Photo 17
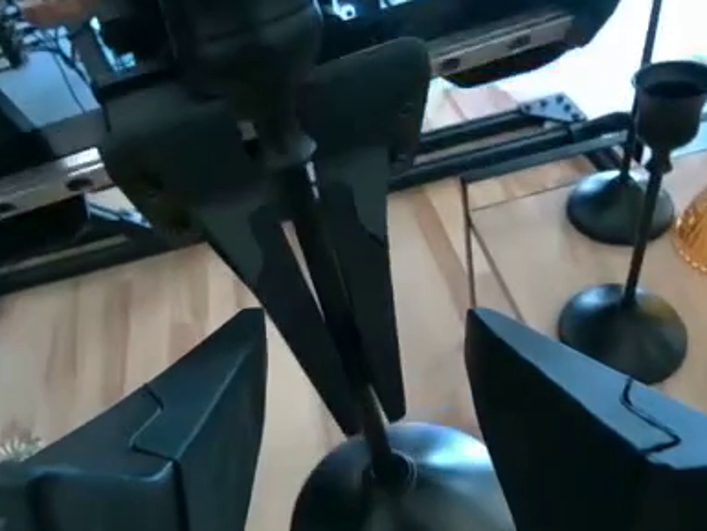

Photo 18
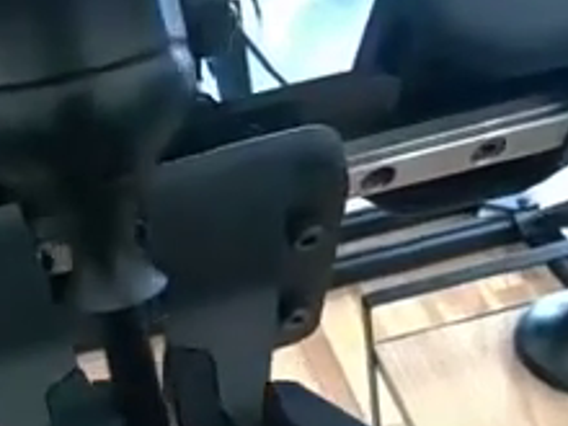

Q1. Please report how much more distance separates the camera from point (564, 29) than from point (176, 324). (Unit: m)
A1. 0.022 m.

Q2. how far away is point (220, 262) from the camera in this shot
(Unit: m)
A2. 0.111 m.

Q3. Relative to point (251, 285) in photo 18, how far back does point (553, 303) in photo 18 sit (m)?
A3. 0.345 m.

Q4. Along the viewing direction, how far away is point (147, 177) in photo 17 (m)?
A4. 0.125 m.

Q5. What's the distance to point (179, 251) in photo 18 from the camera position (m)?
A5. 0.111 m.

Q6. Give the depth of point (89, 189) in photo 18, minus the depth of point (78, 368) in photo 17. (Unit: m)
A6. -0.507 m.

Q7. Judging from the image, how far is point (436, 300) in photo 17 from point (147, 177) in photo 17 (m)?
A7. 0.493 m.

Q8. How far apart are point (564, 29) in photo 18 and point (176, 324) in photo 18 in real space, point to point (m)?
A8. 0.070 m.

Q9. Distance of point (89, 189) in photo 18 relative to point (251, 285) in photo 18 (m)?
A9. 0.025 m.

